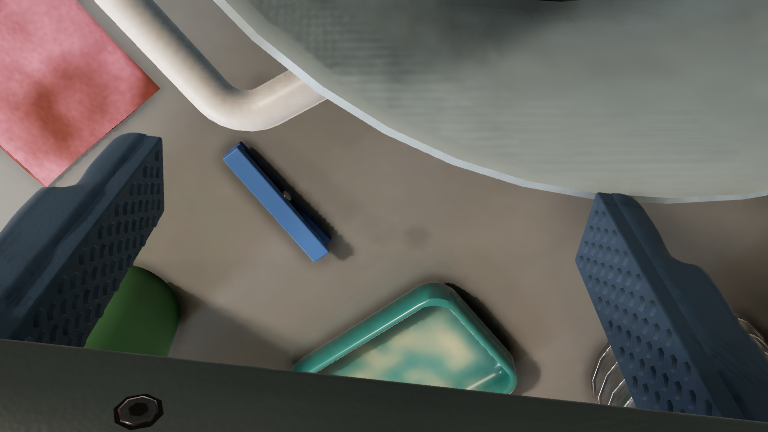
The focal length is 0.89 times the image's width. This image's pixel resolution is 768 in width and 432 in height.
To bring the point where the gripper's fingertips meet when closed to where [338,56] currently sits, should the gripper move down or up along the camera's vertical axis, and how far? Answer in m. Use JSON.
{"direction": "up", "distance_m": 0.035}

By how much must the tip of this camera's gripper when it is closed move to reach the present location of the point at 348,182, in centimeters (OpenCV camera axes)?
(-1.7, -1.4, 19.4)

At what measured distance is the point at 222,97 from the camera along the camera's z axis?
0.609ft

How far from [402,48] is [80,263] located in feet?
0.37

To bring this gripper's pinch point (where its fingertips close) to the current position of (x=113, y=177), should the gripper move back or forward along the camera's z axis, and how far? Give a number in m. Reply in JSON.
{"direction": "back", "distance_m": 0.027}

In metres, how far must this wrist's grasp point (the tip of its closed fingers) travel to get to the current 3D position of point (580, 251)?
0.05

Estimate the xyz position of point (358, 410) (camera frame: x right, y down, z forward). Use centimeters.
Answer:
(-0.3, 2.1, 7.3)

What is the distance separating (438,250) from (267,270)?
0.10 meters

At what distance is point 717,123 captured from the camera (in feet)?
0.62

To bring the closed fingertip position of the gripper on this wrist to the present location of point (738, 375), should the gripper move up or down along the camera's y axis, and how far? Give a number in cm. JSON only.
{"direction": "down", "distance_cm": 2.8}

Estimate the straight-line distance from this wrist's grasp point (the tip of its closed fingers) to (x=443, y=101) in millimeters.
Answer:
35

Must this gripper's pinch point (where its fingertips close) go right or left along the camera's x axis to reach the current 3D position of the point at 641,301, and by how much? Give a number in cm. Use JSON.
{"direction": "right", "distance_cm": 5.0}

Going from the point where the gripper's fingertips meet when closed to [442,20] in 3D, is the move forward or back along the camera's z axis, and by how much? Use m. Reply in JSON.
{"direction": "forward", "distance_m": 0.069}

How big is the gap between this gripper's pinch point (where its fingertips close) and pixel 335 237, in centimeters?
21.3

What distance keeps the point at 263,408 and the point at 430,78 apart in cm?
13.3

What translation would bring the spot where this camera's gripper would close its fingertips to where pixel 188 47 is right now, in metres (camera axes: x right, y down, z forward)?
(-0.050, -0.041, 0.018)

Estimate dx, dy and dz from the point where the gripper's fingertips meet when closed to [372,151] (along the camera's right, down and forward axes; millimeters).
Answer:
(-4, -29, 186)

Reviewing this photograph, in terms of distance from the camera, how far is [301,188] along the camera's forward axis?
1.183 feet

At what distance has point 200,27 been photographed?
321mm

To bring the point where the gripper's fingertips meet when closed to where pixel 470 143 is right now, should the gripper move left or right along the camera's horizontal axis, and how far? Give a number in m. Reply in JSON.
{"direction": "right", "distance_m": 0.023}
